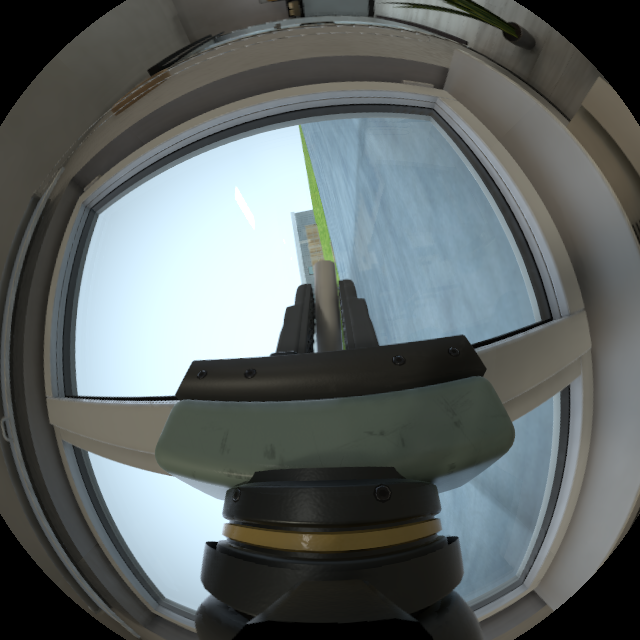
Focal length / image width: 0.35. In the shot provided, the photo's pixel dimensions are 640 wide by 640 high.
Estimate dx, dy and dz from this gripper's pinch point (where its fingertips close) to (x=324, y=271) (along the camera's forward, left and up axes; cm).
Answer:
(-1.5, 0.2, 1.3)

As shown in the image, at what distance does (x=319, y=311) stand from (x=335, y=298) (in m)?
0.01

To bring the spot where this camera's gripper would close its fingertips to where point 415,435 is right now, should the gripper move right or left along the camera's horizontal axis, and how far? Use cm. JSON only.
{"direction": "right", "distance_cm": 1.9}

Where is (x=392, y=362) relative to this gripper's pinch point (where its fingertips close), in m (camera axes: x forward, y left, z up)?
(-0.093, -0.019, -0.033)

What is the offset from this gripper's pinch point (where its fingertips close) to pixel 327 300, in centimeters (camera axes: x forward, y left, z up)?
(-2.0, 0.0, -0.7)

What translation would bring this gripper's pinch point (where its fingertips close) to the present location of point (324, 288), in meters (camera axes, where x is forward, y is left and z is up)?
(-0.018, 0.002, 0.001)

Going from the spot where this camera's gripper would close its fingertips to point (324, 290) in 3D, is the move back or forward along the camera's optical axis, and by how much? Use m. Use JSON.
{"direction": "back", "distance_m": 0.018}

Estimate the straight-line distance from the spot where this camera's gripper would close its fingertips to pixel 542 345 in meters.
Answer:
0.25

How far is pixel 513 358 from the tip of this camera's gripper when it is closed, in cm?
20.2

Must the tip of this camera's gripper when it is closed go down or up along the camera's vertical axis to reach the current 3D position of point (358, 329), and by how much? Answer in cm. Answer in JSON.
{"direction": "down", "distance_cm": 2.4}

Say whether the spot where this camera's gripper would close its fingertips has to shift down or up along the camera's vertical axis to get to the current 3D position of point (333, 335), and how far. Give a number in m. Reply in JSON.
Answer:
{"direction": "down", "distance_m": 0.029}

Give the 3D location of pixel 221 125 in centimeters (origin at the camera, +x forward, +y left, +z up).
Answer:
(30.5, 20.0, 39.4)

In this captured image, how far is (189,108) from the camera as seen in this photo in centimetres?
30.2

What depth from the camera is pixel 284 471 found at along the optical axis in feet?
0.14

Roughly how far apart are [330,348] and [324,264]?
0.185 ft

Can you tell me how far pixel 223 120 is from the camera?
0.29m

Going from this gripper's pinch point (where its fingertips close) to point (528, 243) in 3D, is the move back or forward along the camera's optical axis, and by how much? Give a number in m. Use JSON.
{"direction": "forward", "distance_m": 0.064}

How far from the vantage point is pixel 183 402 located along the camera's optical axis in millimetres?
65

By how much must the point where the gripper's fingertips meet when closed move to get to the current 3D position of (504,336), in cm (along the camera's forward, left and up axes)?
(4.5, -21.8, -3.9)

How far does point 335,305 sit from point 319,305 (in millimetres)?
10
